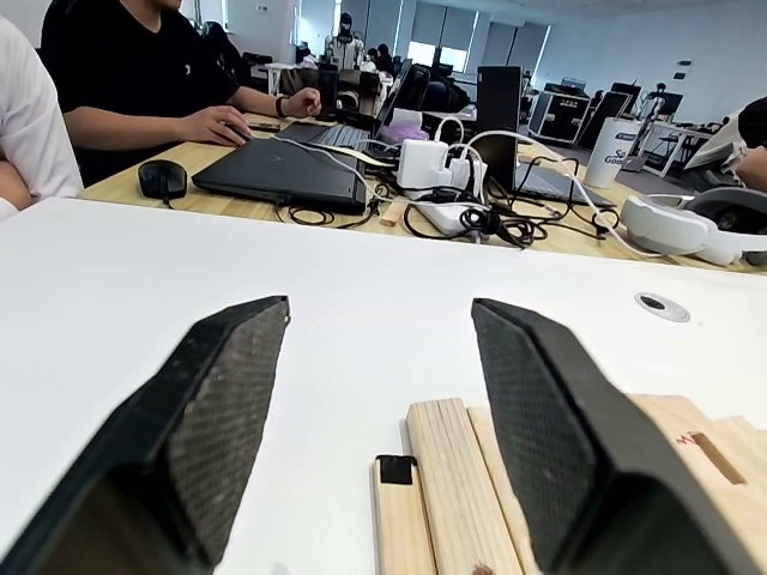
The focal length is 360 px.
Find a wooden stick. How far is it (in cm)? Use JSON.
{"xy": [467, 526], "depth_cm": 17.2}
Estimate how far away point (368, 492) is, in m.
0.203
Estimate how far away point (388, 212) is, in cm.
58.4
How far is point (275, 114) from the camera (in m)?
1.177
